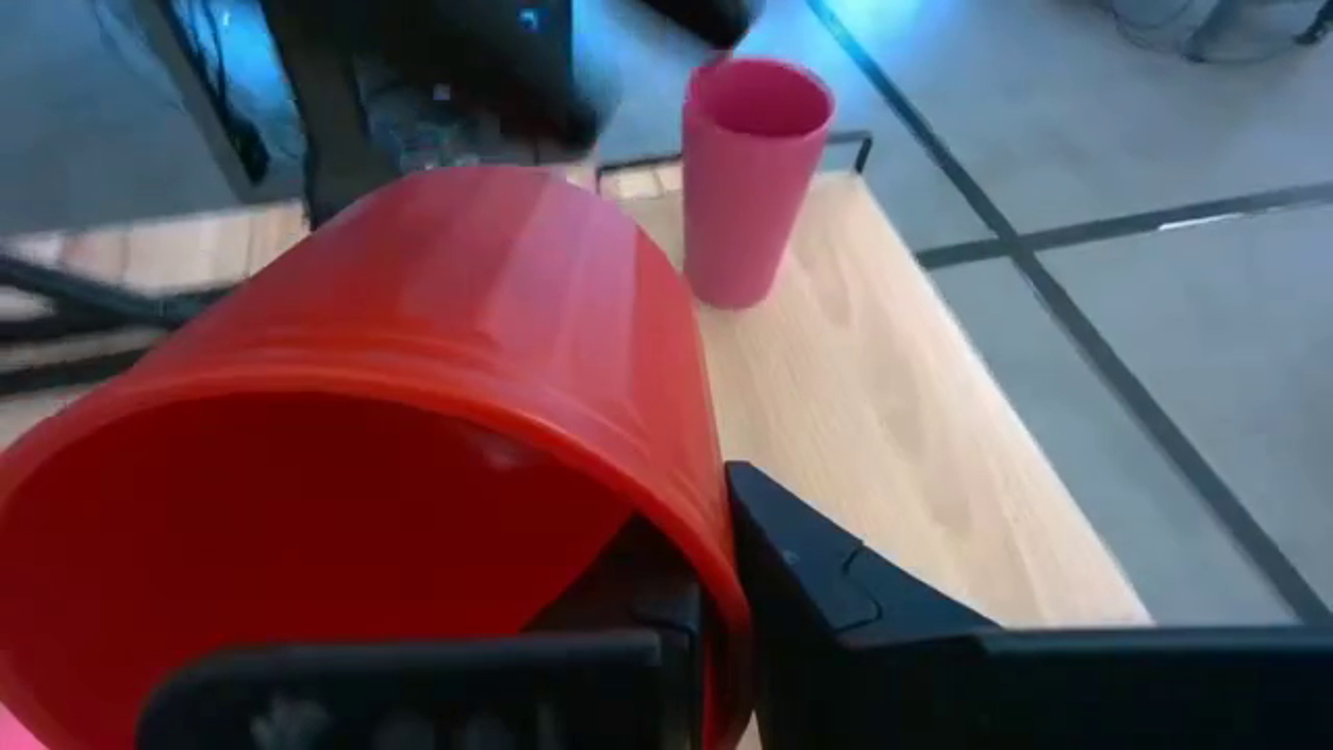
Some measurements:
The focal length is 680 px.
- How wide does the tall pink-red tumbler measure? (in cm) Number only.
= 6.5
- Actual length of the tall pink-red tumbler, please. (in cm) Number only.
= 14.1
